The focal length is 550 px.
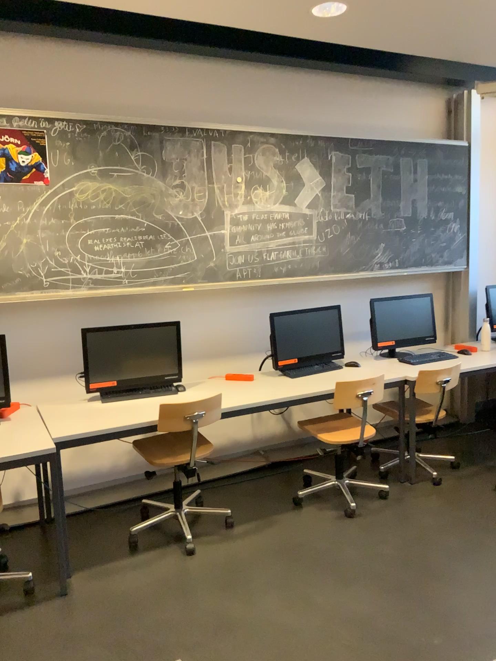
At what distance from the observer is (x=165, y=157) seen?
11.2 ft

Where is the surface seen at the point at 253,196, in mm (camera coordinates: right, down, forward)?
(42, -858, 3713)

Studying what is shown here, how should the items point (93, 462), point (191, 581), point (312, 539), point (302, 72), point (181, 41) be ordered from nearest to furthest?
1. point (191, 581)
2. point (312, 539)
3. point (181, 41)
4. point (93, 462)
5. point (302, 72)

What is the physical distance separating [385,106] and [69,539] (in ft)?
12.7

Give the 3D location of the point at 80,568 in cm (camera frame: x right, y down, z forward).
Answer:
(-84, 123, 277)

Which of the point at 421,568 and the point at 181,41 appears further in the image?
the point at 181,41

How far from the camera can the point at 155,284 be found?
345 centimetres

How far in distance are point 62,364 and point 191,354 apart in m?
0.88

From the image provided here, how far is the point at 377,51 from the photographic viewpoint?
369 cm

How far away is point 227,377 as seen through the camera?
3.56 meters

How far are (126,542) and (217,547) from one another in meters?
0.50

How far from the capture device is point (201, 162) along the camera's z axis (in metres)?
3.52

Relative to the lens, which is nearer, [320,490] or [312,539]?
[312,539]

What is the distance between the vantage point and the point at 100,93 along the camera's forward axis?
11.3 ft

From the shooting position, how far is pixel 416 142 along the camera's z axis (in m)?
4.33

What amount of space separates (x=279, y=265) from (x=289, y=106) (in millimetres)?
1219

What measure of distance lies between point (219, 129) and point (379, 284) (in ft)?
5.79

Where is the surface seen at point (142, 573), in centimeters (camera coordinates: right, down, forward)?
(-52, 124, 272)

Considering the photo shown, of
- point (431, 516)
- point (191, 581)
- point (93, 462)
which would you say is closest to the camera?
point (191, 581)

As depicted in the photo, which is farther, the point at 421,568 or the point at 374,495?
the point at 374,495

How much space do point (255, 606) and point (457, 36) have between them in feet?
11.1

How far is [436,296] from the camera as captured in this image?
4.63m

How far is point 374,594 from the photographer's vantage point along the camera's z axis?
249cm
